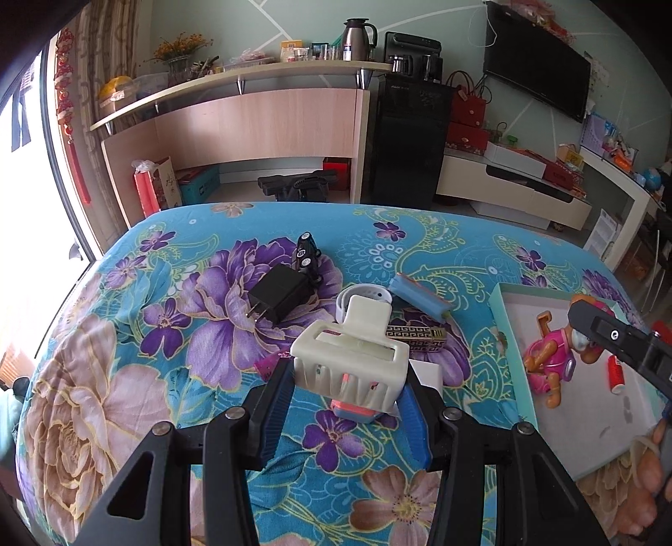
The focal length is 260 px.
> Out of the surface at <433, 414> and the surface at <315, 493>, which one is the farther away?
the surface at <315, 493>
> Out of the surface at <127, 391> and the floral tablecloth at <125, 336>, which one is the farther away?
the floral tablecloth at <125, 336>
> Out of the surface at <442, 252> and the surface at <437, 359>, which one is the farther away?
the surface at <442, 252>
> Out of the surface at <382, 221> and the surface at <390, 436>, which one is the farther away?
the surface at <382, 221>
